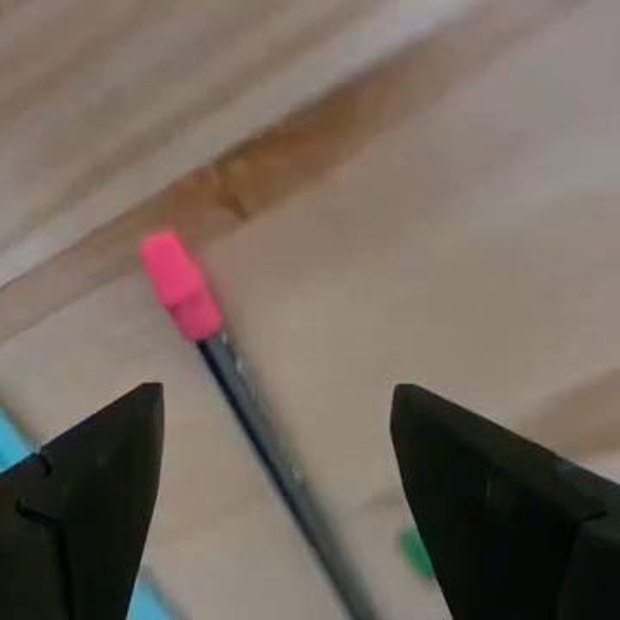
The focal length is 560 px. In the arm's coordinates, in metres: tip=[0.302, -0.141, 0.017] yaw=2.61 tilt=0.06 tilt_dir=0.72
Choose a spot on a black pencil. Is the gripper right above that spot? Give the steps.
Black pencil: pixel (243, 405)
Spot straight below the gripper: (281, 337)
Offset right in the image ≈ -0.009 m
Offset up in the image ≈ -0.019 m
Image right, in the arm's axes = (cos(yaw), sin(yaw)) = (cos(2.61), sin(2.61)) = (-0.862, 0.507)
Image up, in the arm's axes = (-sin(yaw), cos(yaw)) = (-0.507, -0.862)
Move = offset right × image right + offset up × image up = -0.009 × (-0.862, 0.507) + (-0.019) × (-0.507, -0.862) = (0.017, 0.012) m
Goal = tip + move = (0.302, -0.141) + (0.017, 0.012) = (0.319, -0.129) m
Length of the move = √(0.017² + 0.012²) = 0.021 m
Lined up (within 0.02 m)? 0.021 ≥ 0.02, so no
